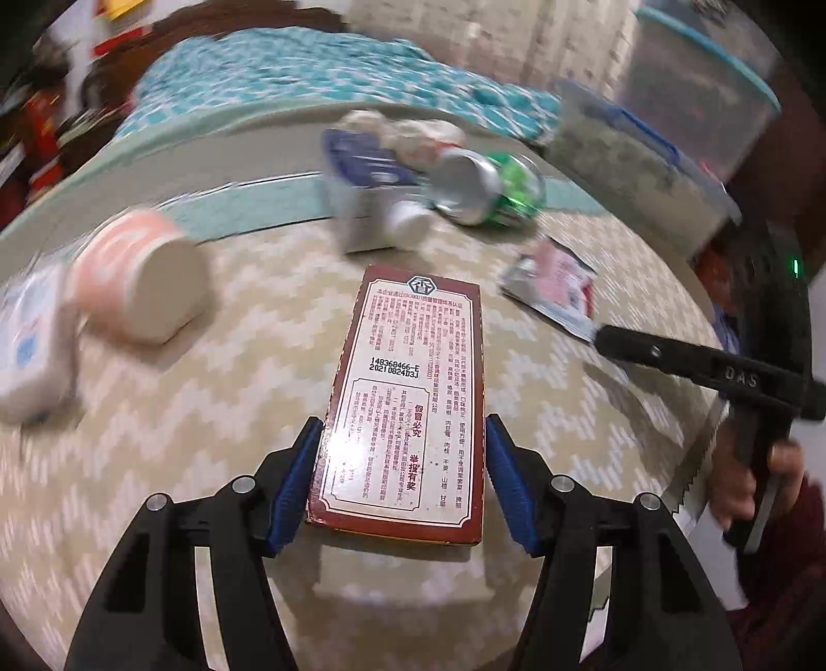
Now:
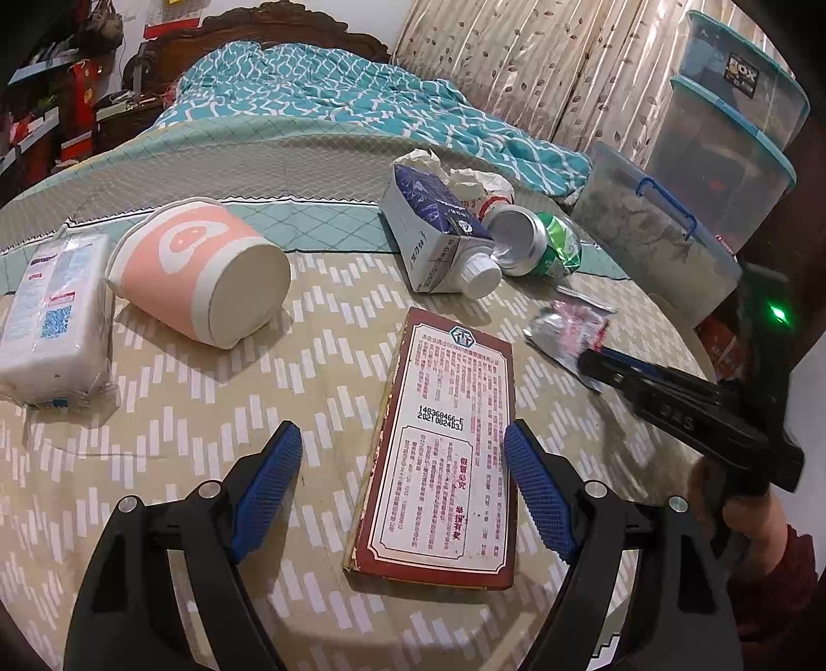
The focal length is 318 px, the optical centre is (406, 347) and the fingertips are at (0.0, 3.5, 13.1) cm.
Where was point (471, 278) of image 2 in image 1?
[395, 228]
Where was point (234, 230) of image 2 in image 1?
[152, 233]
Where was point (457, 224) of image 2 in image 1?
[374, 176]
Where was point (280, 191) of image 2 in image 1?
[223, 180]
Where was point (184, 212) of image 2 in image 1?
[117, 226]
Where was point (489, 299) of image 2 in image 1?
[431, 247]
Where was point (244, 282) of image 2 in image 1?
[161, 279]
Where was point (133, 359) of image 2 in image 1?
[95, 366]
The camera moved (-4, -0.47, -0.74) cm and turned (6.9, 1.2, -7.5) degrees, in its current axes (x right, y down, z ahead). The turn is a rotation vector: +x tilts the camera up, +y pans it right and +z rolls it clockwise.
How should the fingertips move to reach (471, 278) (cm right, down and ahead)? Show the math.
Match in image 1: (395, 228)
Lens distortion: small
With the camera's turn undone = (395, 228) rotated by (-6.9, -1.2, 7.5) degrees = (401, 269)
Parallax in x = 401 − 471 = -70 px
Pixels from centre = 401 − 406 = -5 px
Depth = (focal length × move right − pixels from centre × move ahead) ÷ parallax = (318 × (-4) − (-5) × (-0.74)) ÷ (-70) = (-1272 − 3.7) ÷ (-70) = -1275.7 ÷ (-70) = 18.2 cm
Right of the camera ≈ 3.9 cm
Down from the camera ≈ -4.0 cm
Offset = (right, down, depth) − fingertips = (3.9, -4.0, 18.2) − (0.0, 3.5, 13.1) = (3.9, -7.5, 5.1) cm
Between the fingers? no
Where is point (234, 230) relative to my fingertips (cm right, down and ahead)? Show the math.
Match in image 1: (152, 233)
Lens distortion: too large to triangulate
Depth ≈ 12.0 cm
Right of the camera ≈ -7.7 cm
Down from the camera ≈ -5.2 cm
Offset = (right, down, depth) − fingertips = (-7.7, -5.2, 12.0) − (0.0, 3.5, 13.1) = (-7.7, -8.7, -1.1) cm
Between the fingers? no
